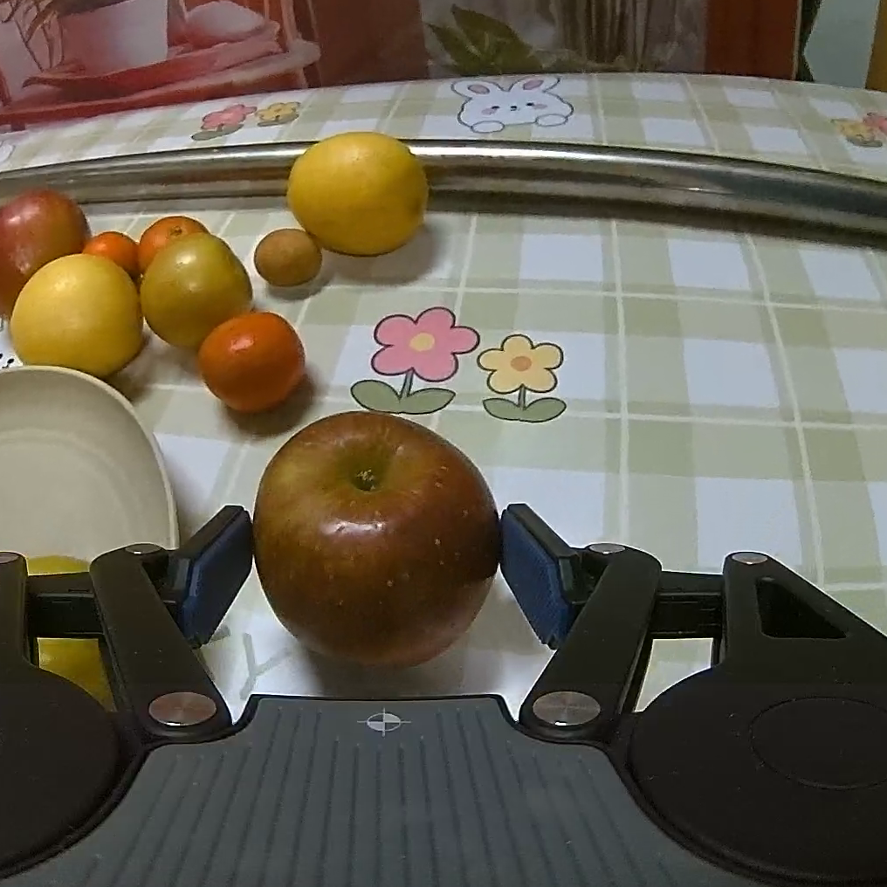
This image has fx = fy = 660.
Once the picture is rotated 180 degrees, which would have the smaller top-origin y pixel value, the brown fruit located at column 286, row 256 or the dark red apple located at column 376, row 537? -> the dark red apple
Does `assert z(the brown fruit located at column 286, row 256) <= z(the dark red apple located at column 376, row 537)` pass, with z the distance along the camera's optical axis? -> no
